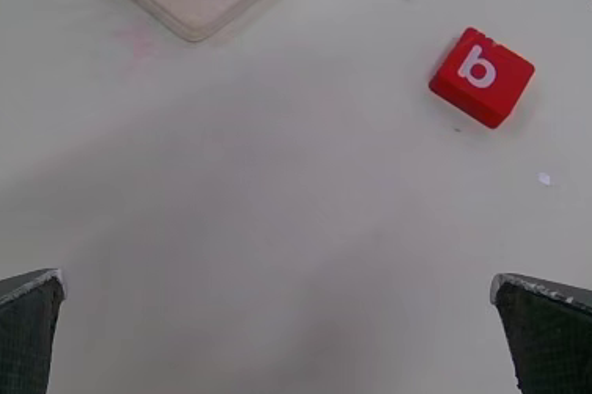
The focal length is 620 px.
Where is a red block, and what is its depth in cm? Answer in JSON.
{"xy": [482, 76], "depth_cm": 22.8}
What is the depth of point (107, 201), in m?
0.19
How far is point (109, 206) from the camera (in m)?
0.19
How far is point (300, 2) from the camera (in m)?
0.24
